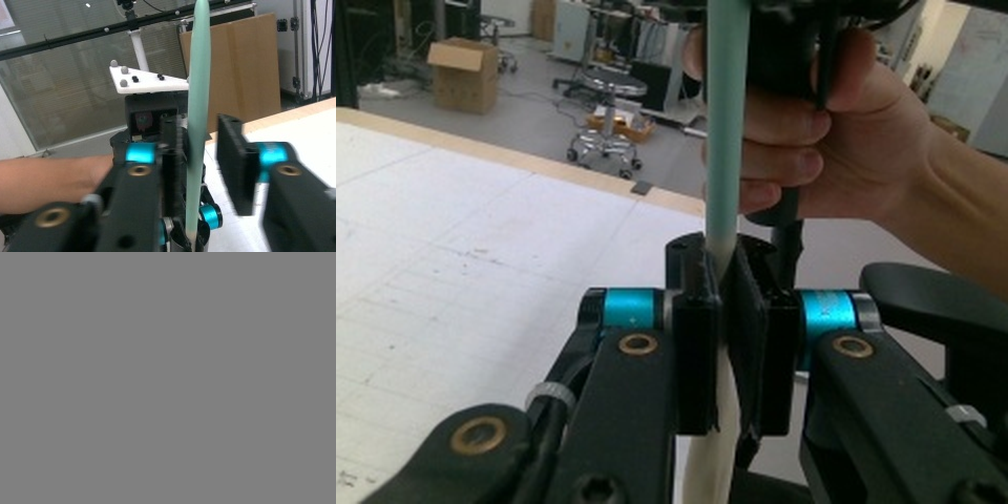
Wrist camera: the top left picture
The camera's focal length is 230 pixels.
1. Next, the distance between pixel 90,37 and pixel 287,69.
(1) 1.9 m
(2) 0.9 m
1
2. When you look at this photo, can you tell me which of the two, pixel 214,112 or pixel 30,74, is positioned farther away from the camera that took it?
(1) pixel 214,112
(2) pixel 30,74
2
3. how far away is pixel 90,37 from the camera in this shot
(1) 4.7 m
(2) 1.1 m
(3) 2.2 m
2
